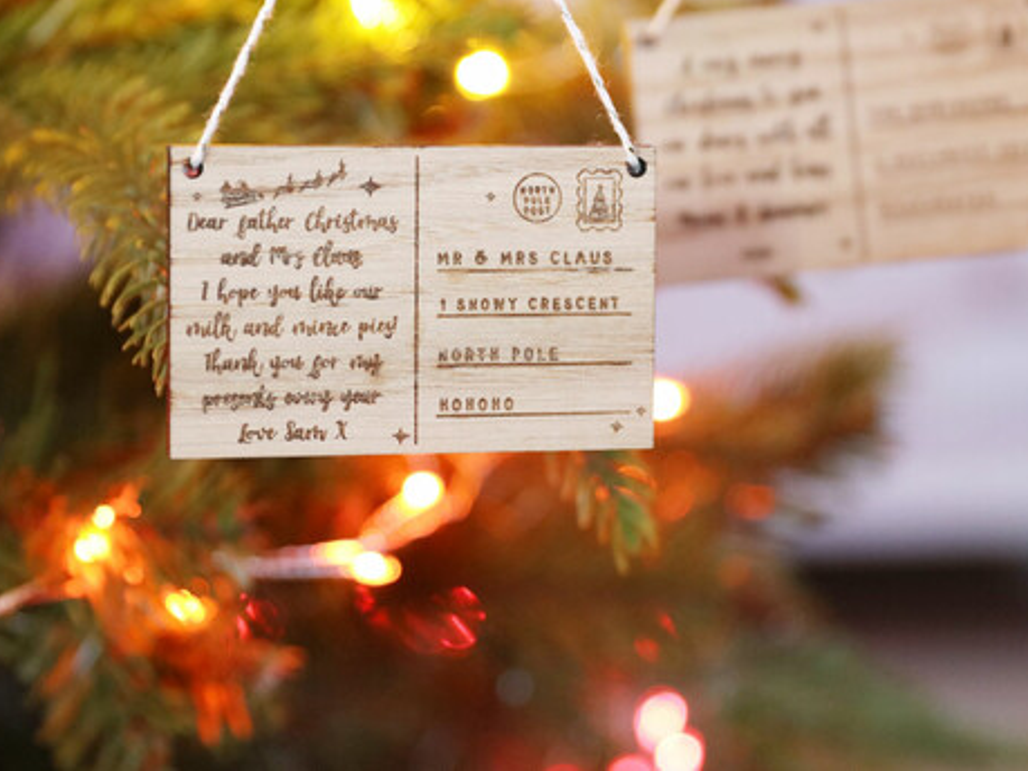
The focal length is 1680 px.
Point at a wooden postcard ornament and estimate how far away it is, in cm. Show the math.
Position in the image: (410, 285)
Endpoints: (169, 285), (652, 279)
Size in the image = √((652 - 169)² + (285 - 279)²) = 483 px
True size ≈ 9.6 cm
Distance from the camera = focal length · true size / size in the image = 1680 · 9.6 / 483 = 33.4 cm
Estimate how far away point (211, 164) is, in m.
0.325
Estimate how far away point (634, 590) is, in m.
0.491
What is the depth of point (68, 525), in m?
0.371
